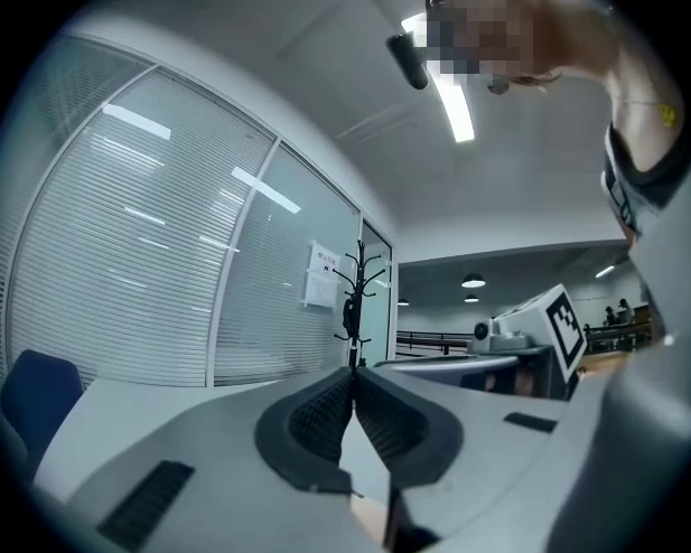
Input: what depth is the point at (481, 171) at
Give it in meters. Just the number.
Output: 1.890
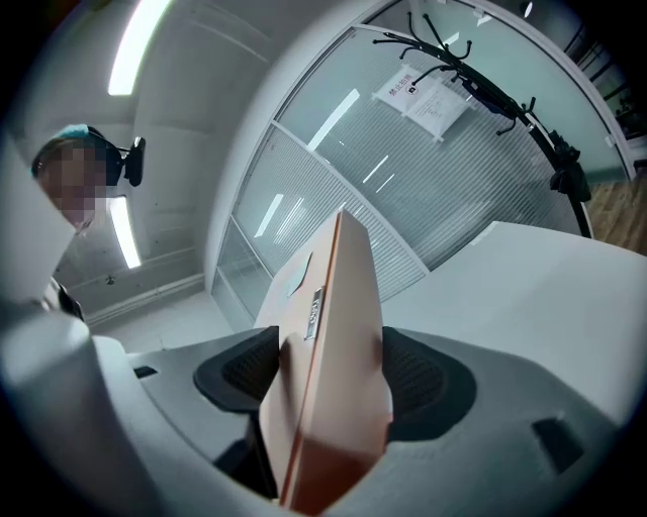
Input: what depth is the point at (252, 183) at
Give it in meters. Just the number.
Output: 1.311
